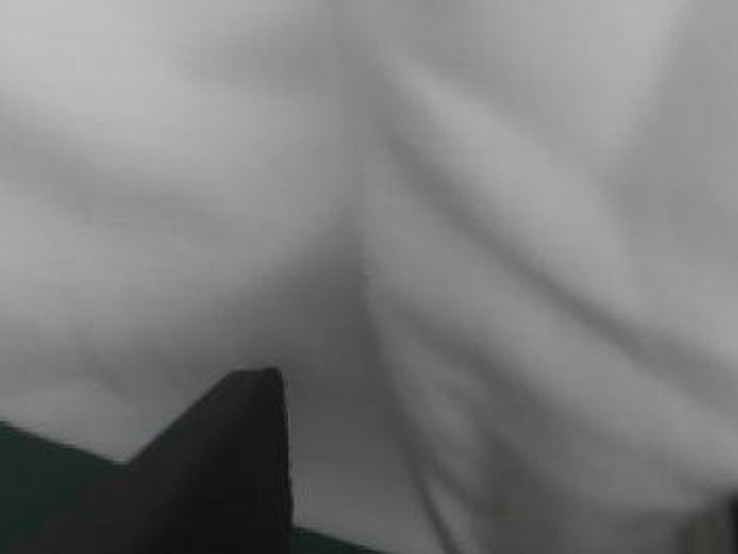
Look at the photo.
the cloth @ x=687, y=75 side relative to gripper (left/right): Right.
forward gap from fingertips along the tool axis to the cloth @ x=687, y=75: 10 millimetres.
